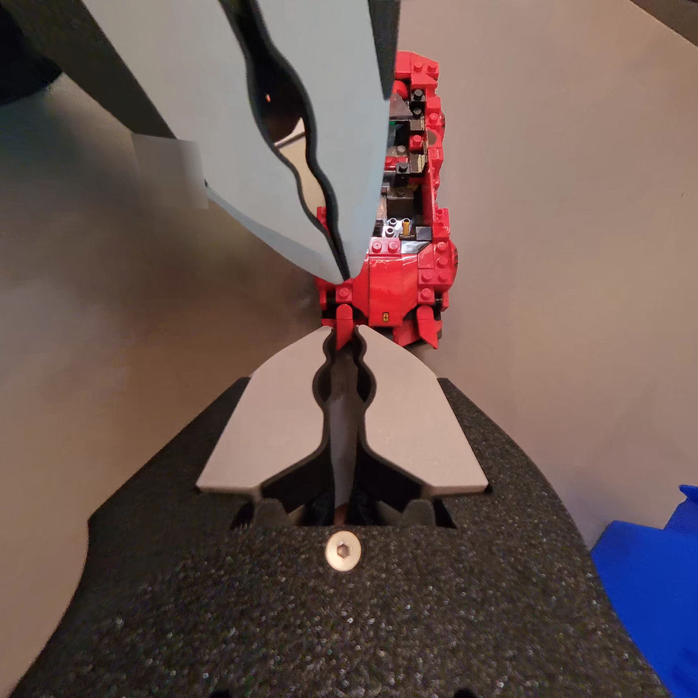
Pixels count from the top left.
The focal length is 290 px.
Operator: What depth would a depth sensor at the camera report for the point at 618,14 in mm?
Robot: approximately 228mm
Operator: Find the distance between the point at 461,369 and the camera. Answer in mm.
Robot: approximately 155mm
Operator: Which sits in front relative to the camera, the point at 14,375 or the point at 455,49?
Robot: the point at 14,375
